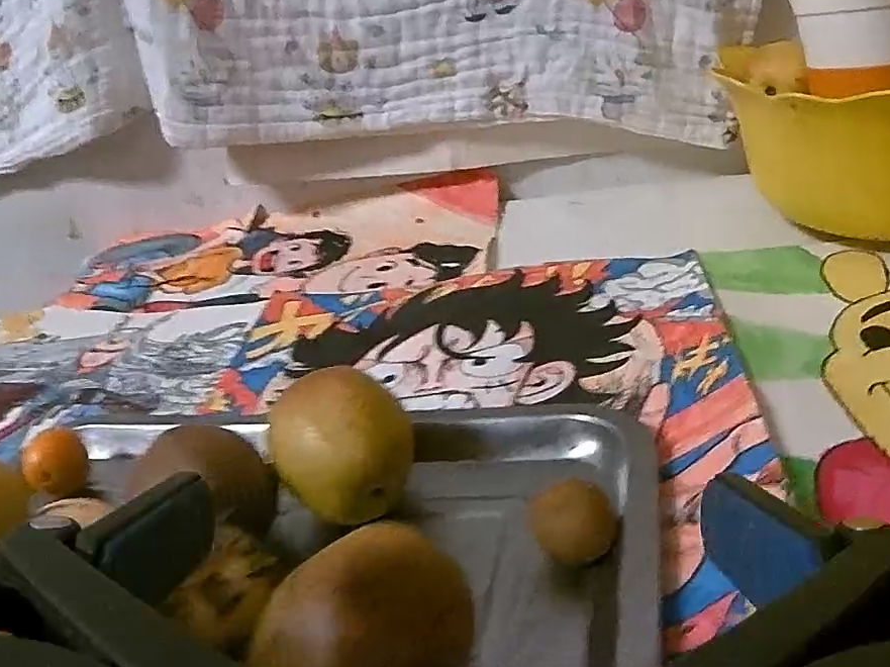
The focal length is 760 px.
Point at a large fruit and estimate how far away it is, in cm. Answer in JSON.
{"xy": [338, 438], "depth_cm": 25.4}
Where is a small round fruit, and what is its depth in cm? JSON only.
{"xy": [569, 515], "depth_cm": 22.8}
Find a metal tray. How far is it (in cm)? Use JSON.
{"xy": [547, 625], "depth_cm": 21.0}
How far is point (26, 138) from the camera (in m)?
0.604
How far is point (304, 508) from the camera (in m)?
0.285
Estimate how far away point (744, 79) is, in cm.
46.7
